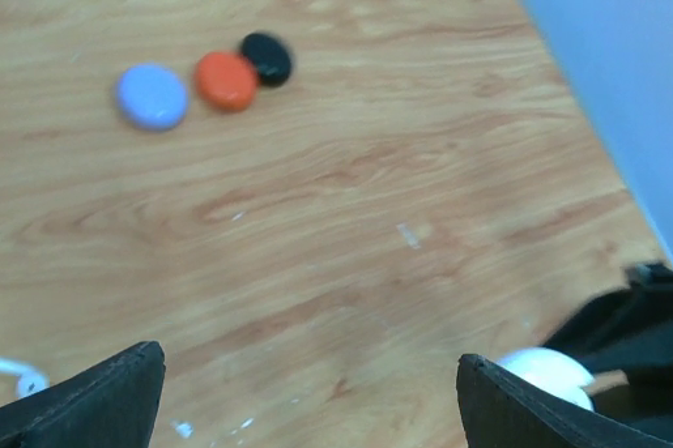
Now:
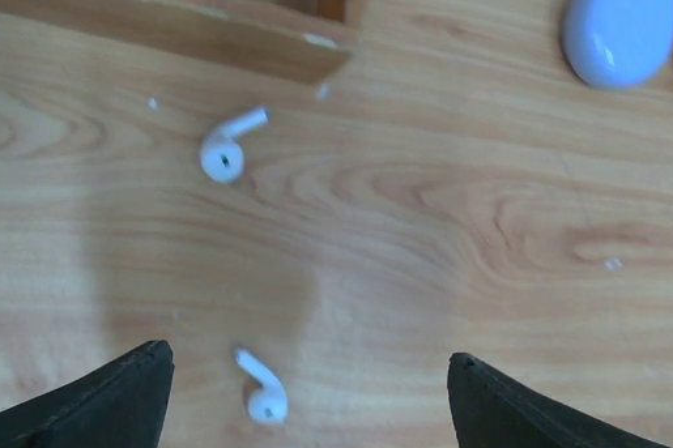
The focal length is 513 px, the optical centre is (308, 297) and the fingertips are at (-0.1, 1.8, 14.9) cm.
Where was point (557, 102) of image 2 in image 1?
[141, 147]
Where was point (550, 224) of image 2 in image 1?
[182, 208]
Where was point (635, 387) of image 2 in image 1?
[307, 278]
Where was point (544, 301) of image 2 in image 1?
[205, 252]
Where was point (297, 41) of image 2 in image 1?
out of view
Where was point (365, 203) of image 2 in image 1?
[44, 242]
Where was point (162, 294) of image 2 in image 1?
out of view
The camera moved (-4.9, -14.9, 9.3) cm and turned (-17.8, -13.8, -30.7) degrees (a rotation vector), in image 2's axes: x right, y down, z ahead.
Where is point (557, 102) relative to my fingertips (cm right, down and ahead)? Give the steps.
Match in image 1: (141, 147)
Lens distortion: small
With the camera's turn undone = (141, 147) rotated by (17.8, 13.8, 30.7) degrees = (407, -79)
Shift in y = -79 − 102 = -181 px
Pixels from centre = -79 − 297 = -376 px
Depth = (focal length × move down − pixels from centre × move ahead) ÷ shift = (513 × (-14.9) − (-376) × 9.3) ÷ (-181) = (-7643.7 − (-3496.8)) ÷ (-181) = -4146.9 ÷ (-181) = 22.9 cm
Right of the camera ≈ 11.3 cm
Down from the camera ≈ -8.8 cm
Offset = (right, down, depth) − fingertips = (11.3, -8.8, 22.9) − (-0.1, 1.8, 14.9) = (11.4, -10.6, 8.0) cm
Would closing now pinch that exact spot? no
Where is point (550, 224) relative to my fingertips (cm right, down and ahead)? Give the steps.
Match in image 1: (182, 208)
Lens distortion: small
With the camera's turn undone = (182, 208) rotated by (17.8, 13.8, 30.7) degrees = (410, 13)
Shift in y = 13 − 224 = -211 px
Pixels from centre = 13 − 297 = -284 px
Depth = (focal length × move down − pixels from centre × move ahead) ÷ shift = (513 × (-14.9) − (-284) × 9.3) ÷ (-211) = (-7643.7 − (-2641.2)) ÷ (-211) = -5002.5 ÷ (-211) = 23.7 cm
Right of the camera = (x − centre x) × depth ÷ focal length = (550 − 308) × 23.7 ÷ 513 = 11.2 cm
Down from the camera = (y − centre y) × depth ÷ focal length = (224 − 297) × 23.7 ÷ 513 = -3.4 cm
Offset = (right, down, depth) − fingertips = (11.2, -3.4, 23.7) − (-0.1, 1.8, 14.9) = (11.3, -5.2, 8.8) cm
Would closing now pinch that exact spot? no
